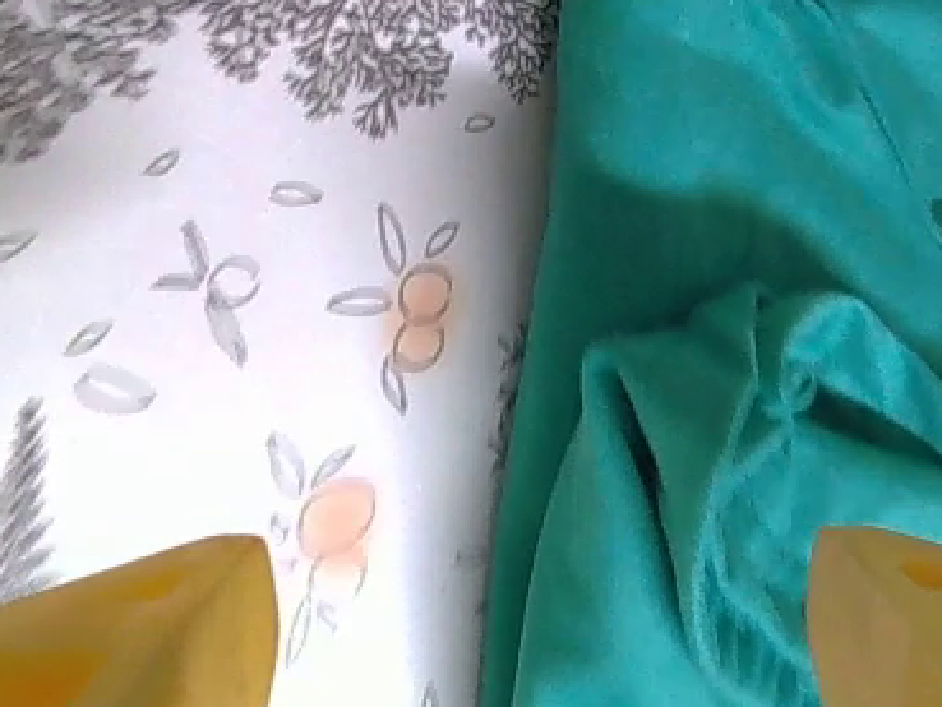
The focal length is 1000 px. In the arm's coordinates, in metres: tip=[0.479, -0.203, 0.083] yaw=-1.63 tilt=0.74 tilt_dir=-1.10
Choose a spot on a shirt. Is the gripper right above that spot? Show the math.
Shirt: at (797, 108)
Where the gripper would land: (267, 413)
Error right in the picture ~ 0.100 m
Error up in the picture ~ 0.043 m
Picture right, in the arm's axes = (cos(yaw), sin(yaw)) = (cos(-1.63), sin(-1.63)) = (-0.059, -0.998)
Picture up, in the arm's axes = (-sin(yaw), cos(yaw)) = (0.998, -0.059)
Move = error right * picture right + error up * picture up = 0.100 * (-0.059, -0.998) + 0.043 * (0.998, -0.059) = (0.037, -0.102) m
New position = tip + move = (0.479, -0.203) + (0.037, -0.102) = (0.516, -0.305) m
Distance to move = sqrt(0.037**2 + (-0.102)**2) = 0.109 m
Lined up (within 0.02 m)? 0.109 >= 0.02, so no
